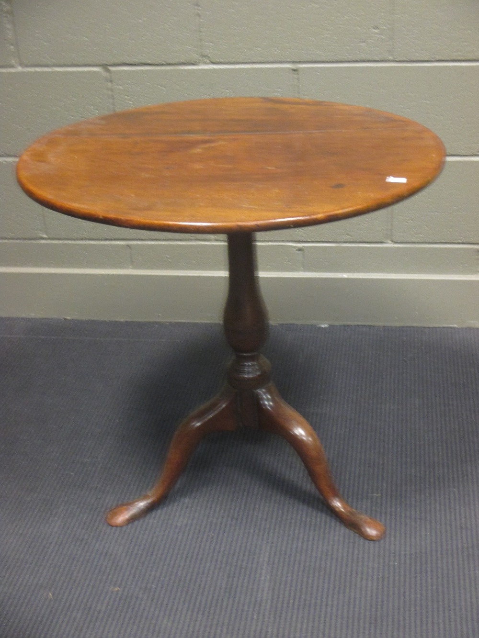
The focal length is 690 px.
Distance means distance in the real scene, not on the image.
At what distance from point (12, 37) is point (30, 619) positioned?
145 cm

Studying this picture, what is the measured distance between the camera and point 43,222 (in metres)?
2.09

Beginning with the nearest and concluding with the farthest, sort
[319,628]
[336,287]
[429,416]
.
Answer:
1. [319,628]
2. [429,416]
3. [336,287]

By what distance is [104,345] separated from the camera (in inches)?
82.1

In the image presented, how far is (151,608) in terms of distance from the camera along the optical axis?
1.28 meters

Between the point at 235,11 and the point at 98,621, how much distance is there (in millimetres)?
1436

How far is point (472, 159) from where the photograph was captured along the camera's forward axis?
72.2 inches

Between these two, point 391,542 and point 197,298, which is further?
point 197,298

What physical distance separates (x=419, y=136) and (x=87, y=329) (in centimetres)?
128

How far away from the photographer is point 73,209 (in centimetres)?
102

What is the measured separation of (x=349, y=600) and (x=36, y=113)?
58.7 inches

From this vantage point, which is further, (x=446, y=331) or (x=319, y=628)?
(x=446, y=331)

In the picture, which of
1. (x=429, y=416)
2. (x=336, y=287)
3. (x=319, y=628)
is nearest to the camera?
(x=319, y=628)

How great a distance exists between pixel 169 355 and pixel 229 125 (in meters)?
0.85

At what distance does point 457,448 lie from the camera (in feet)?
5.30

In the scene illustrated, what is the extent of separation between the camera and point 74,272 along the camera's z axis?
2152mm

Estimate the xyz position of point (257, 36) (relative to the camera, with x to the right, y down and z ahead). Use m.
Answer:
(0.05, -0.72, 1.75)

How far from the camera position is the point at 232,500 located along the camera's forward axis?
1511mm

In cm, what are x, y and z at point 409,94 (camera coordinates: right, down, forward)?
(44, -58, 177)

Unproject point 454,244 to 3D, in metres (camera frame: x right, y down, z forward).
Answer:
(0.61, -0.21, 1.96)

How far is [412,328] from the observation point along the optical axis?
208 cm

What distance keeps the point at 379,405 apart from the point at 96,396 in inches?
29.8

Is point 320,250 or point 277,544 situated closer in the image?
point 277,544
